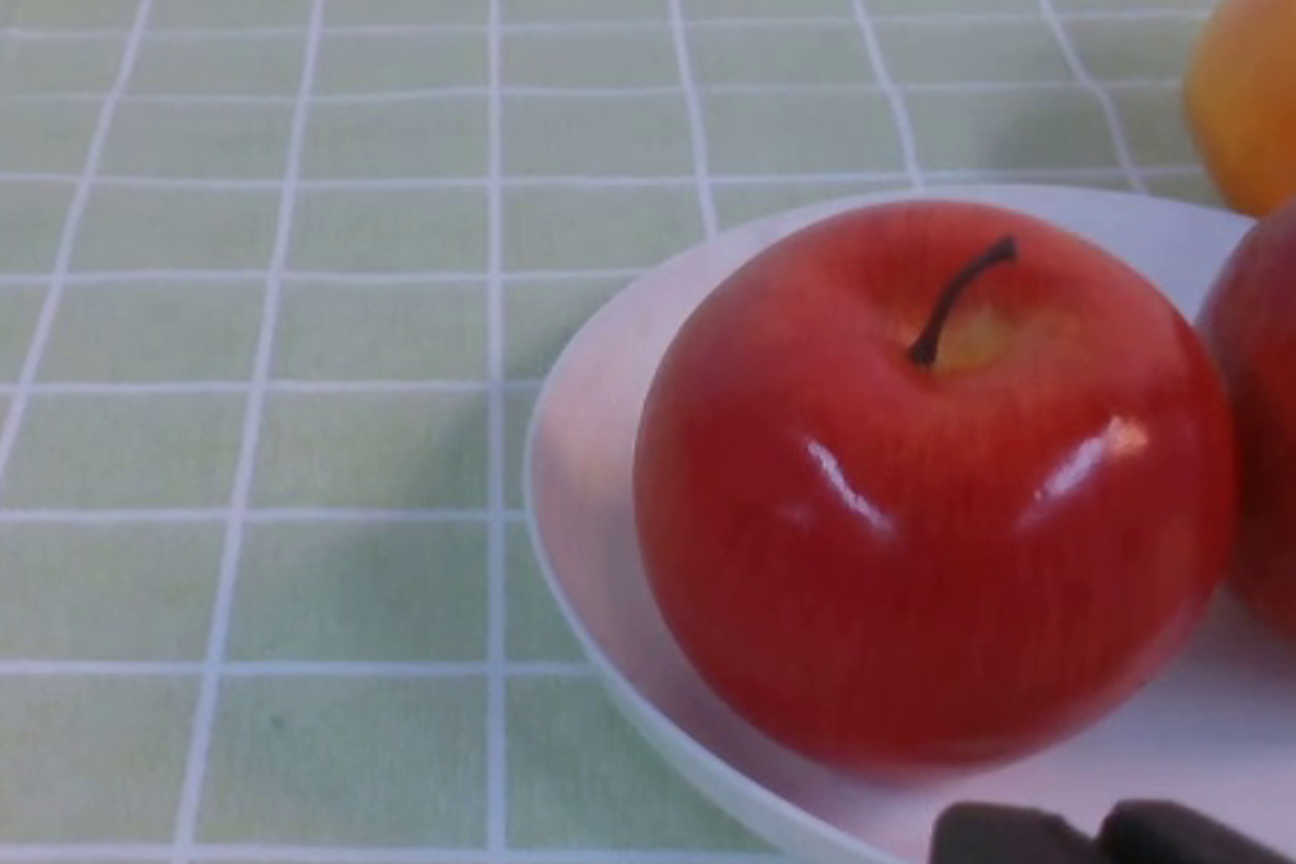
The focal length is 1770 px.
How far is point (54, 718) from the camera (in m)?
0.293
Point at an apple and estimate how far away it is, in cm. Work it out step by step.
Location: (936, 477)
Edge pixels: (657, 600), (1211, 363)
Size in the image = sqrt((1211 - 657)^2 + (600 - 363)^2) = 603 px
Real size: about 8.0 cm
Depth = focal length * real size / size in the image = 1770 * 8.0 / 603 = 23.5 cm
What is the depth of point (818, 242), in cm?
25.0
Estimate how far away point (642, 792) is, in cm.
27.6
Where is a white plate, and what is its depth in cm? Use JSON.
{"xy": [1229, 736], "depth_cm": 27.7}
